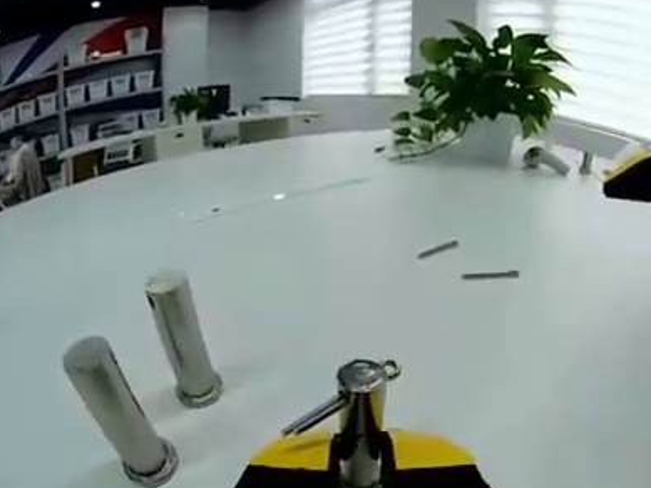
- distance from camera to the fitted metal pin at (363, 411): 90 mm
- depth to the spot at (447, 278): 265 mm
- true distance the spot at (342, 106) to the fitted metal pin at (363, 411): 3785 mm
- depth to the spot at (86, 468): 110 mm
- farther from viewpoint the spot at (221, 188) vs the spot at (484, 355): The spot at (221, 188)
